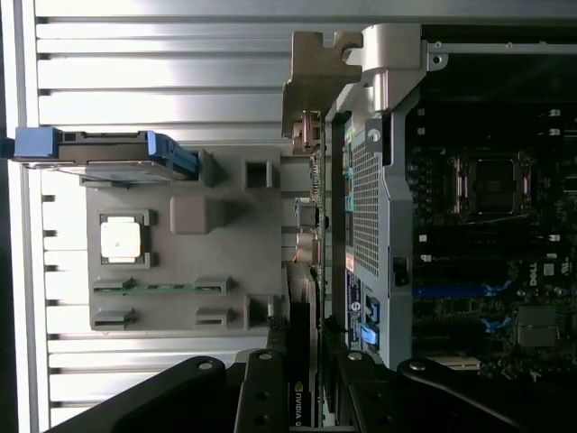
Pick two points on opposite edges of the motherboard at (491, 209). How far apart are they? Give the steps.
Actual size ≈ 30.6 cm
Opposite edges: (491, 104), (491, 376)
Size in the image = 376 − 104 = 272 px
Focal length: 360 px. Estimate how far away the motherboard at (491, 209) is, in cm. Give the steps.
Distance = focal length × actual size / size in the image = 360 × 30.6 / 272 = 40.5 cm
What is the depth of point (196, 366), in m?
0.097
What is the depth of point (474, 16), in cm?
40.4
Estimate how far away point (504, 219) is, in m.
0.393
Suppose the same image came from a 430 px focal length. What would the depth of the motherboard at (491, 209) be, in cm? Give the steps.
Distance = focal length × actual size / size in the image = 430 × 30.6 / 272 = 48.4 cm
